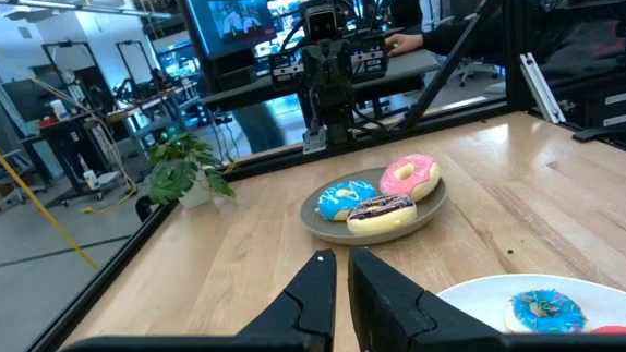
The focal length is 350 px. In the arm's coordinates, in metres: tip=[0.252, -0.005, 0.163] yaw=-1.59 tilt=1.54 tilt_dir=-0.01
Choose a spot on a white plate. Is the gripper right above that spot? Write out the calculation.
White plate: pixel (613, 307)
Where the gripper would land: below the picture
Offset right in the picture ≈ 0.166 m
Offset up in the picture ≈ 0.098 m
Picture right, in the arm's axes = (cos(yaw), sin(yaw)) = (cos(-1.59), sin(-1.59)) = (-0.019, -1.000)
Picture up, in the arm's axes = (-sin(yaw), cos(yaw)) = (1.000, -0.019)
Move = offset right × picture right + offset up × picture up = 0.166 × (-0.019, -1.000) + 0.098 × (1.000, -0.019) = (0.095, -0.168) m
Target = tip + move = (0.252, -0.005) + (0.095, -0.168) = (0.347, -0.173) m
Distance to move = √(0.095² + (-0.168)²) = 0.193 m
Lined up (within 0.02 m)? 0.193 ≥ 0.02, so no
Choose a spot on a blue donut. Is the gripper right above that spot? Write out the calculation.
Blue donut: pixel (339, 198)
Where the gripper would land: below the picture
Offset right in the picture ≈ 0.001 m
Offset up in the picture ≈ 0.338 m
Picture right, in the arm's axes = (cos(yaw), sin(yaw)) = (cos(-1.59), sin(-1.59)) = (-0.019, -1.000)
Picture up, in the arm's axes = (-sin(yaw), cos(yaw)) = (1.000, -0.019)
Move = offset right × picture right + offset up × picture up = 0.001 × (-0.019, -1.000) + 0.338 × (1.000, -0.019) = (0.338, -0.007) m
Target = tip + move = (0.252, -0.005) + (0.338, -0.007) = (0.590, -0.012) m
Distance to move = √(0.338² + (-0.007)²) = 0.338 m
Lined up (within 0.02 m)? 0.338 ≥ 0.02, so no
